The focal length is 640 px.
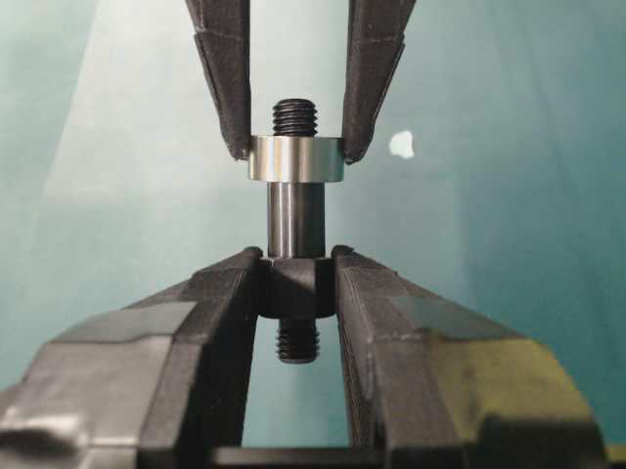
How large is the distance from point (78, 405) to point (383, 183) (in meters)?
0.23

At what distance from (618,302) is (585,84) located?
11.3 cm

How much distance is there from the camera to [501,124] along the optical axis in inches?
11.56

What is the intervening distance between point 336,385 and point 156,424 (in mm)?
180

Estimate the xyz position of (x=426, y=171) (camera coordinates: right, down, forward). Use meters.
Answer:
(0.053, -0.032, 0.285)

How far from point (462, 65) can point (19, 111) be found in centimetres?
22.5

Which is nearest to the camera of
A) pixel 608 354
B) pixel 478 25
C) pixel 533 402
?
pixel 533 402

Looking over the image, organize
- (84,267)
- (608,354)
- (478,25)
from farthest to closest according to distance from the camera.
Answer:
1. (478,25)
2. (84,267)
3. (608,354)

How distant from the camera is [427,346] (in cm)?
7.7

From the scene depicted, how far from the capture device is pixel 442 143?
29.2 cm

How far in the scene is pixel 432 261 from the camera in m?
0.26

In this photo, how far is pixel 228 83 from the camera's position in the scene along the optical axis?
0.14m

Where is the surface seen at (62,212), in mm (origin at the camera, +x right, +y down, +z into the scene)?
(-114, -14, 293)

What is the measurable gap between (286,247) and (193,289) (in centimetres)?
5.1

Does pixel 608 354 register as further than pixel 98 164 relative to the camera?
No

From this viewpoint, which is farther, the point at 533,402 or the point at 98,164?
the point at 98,164

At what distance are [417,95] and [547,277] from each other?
109mm

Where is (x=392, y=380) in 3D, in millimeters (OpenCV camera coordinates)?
(10, 16, 73)

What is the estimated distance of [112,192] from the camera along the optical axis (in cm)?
29.6

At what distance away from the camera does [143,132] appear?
31.2cm

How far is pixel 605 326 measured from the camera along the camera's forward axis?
241 mm

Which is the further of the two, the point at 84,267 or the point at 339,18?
the point at 339,18

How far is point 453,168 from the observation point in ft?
0.93
